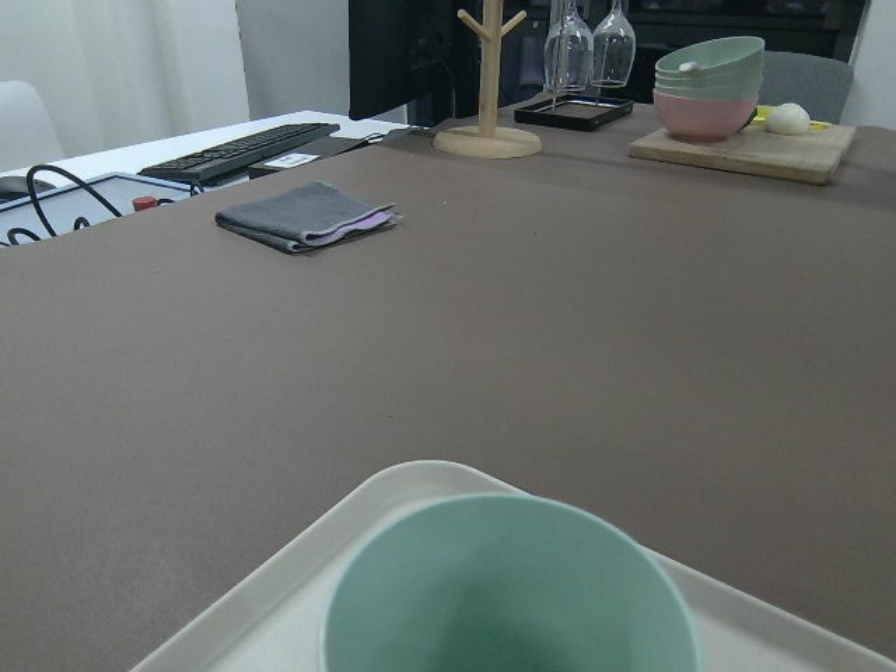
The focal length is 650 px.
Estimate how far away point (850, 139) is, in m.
0.911
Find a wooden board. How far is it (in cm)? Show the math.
Location: (807, 157)
Opposite edges: (629, 154), (843, 154)
Size in the image = 843 - 629 = 214 px
Actual size: about 26.0 cm
Distance = focal length * actual size / size in the image = 650 * 26.0 / 214 = 79.0 cm
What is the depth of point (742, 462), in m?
0.311
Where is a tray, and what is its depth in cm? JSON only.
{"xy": [262, 626], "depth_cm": 22.7}
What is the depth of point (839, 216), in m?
0.651
